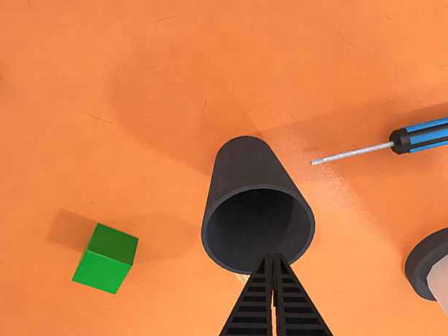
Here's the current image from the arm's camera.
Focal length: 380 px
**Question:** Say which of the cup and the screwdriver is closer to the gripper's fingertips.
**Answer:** The cup.

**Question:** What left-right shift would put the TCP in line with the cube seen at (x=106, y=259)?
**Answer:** Left by 126 millimetres.

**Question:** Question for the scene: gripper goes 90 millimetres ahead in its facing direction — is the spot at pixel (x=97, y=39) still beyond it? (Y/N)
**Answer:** Y.

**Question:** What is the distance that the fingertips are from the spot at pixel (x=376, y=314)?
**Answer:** 325 millimetres.

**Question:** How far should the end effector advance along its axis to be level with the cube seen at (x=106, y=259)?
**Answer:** 93 millimetres.

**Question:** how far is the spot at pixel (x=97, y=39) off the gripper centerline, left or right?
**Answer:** Left by 113 millimetres.

